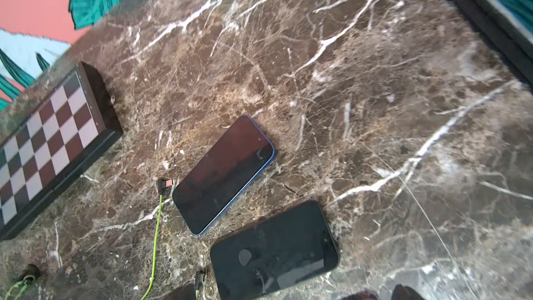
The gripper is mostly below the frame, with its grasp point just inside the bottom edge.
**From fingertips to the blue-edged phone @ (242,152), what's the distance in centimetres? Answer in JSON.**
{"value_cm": 20.4}

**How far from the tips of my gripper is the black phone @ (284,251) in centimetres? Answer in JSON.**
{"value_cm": 15.0}

